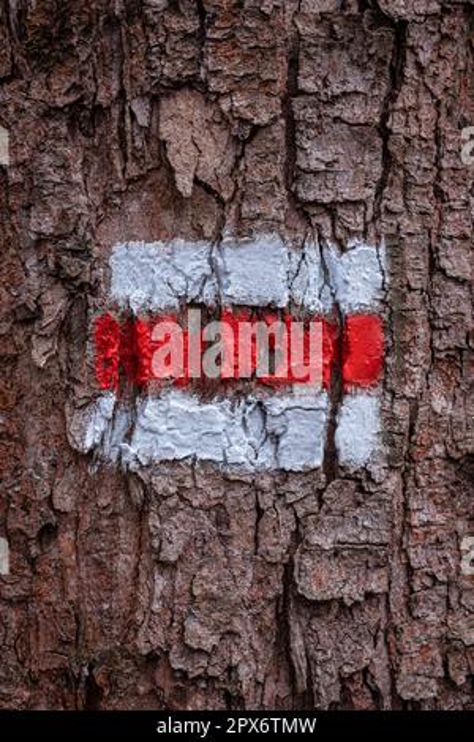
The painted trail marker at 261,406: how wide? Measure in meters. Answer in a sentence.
It measures about 0.12 m.
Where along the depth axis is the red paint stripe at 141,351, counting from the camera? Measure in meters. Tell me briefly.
About 0.55 m from the camera.
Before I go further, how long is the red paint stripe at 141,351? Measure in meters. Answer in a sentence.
It's 0.12 m long.
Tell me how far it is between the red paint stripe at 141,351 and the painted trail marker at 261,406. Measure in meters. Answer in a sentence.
It comes to 0.05 m.
